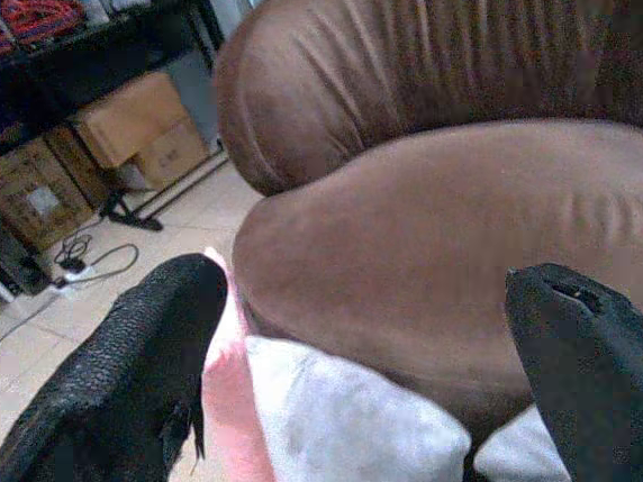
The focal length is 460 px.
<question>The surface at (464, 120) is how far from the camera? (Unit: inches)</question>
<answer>Approx. 32.4 inches.</answer>
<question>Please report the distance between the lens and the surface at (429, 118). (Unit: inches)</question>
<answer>Approx. 33.3 inches.</answer>
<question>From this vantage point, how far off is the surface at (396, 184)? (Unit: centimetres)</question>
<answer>Approx. 67.5 centimetres.</answer>
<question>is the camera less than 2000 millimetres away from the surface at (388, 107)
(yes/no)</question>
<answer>Yes.</answer>
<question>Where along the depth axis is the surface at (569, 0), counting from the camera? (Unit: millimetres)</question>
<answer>Approx. 666 millimetres.</answer>
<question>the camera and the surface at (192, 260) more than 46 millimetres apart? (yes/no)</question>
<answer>Yes.</answer>
